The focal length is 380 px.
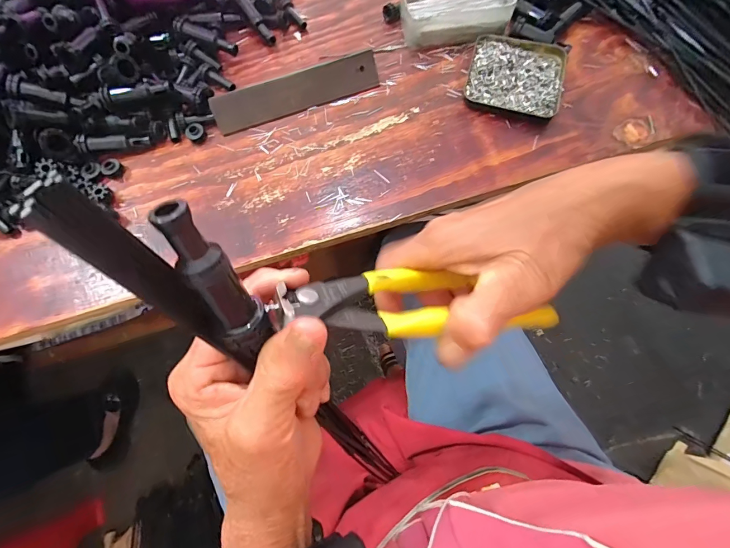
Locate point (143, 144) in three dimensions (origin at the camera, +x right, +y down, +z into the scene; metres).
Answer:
(-0.224, -0.131, 0.381)

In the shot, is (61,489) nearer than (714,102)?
No

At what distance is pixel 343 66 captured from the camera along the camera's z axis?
0.390 meters

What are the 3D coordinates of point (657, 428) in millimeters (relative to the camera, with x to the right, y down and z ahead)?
(737, 389, 948)

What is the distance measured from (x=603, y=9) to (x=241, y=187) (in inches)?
17.16

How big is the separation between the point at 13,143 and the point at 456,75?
448 mm

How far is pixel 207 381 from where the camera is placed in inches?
7.24

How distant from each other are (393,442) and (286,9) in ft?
1.810

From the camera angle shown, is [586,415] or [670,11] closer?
[670,11]

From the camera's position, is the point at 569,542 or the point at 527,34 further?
the point at 527,34

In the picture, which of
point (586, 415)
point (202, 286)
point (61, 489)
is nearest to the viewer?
point (202, 286)

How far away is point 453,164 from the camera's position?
37.5cm

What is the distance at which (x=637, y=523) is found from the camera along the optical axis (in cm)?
18.7

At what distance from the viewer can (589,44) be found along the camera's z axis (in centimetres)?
41.5

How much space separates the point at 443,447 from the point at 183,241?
40.6 centimetres

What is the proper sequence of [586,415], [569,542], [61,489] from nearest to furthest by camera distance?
[569,542] < [61,489] < [586,415]

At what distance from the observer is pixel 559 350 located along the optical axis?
1028mm

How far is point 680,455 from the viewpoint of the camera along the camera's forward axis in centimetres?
87.8

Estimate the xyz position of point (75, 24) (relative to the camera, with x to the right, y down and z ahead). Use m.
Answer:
(-0.279, -0.240, 0.362)

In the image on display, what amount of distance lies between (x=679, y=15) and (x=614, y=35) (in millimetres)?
55

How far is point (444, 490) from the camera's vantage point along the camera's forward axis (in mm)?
349

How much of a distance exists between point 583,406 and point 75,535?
125.9 centimetres

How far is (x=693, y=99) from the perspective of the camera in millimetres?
375
